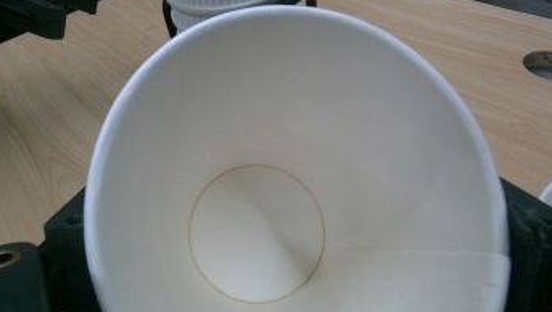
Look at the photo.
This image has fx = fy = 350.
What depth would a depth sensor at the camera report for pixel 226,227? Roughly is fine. 0.11 m
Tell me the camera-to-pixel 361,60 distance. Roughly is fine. 0.08 m
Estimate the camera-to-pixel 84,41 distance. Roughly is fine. 0.44 m
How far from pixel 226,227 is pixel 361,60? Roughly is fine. 0.06 m
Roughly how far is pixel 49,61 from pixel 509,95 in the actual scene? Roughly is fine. 0.50 m
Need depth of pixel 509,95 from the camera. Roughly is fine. 0.31 m
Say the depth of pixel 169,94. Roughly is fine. 0.07 m
